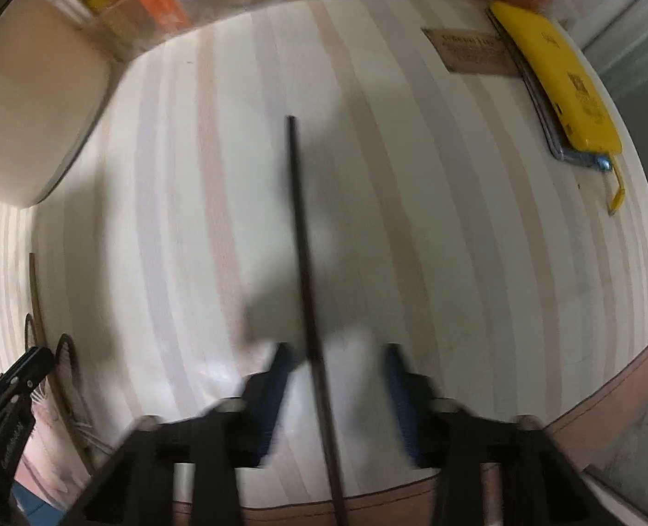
Prompt: depth from camera for the brown label at x=468, y=50
[centimeters] Just the number.
Response: 15.3

Prompt: Estimate how far from the lens the spot at x=269, y=124 is. [centimeters] Just the number.
Response: 15.1

Prompt: how far away is the spot at x=254, y=451 from the dark chopstick at x=308, y=288
[centimeters] Just the number.
Response: 8.9

Prompt: At what distance from the camera does the dark chopstick at x=308, y=288 appear in centimeters? Just the number.
Response: 14.2

Prompt: Looking at this photo, what's the depth of the spot at x=335, y=289 in centimeters? Just the number.
Response: 14.2

Prompt: I'd like to know the distance between the spot at x=504, y=103 and the brown label at x=468, y=50. [centimeters] Just the number.
Response: 5.3

Prompt: Which is further into the scene, the spot at x=254, y=451 or the spot at x=523, y=66?
Response: spot at x=523, y=66

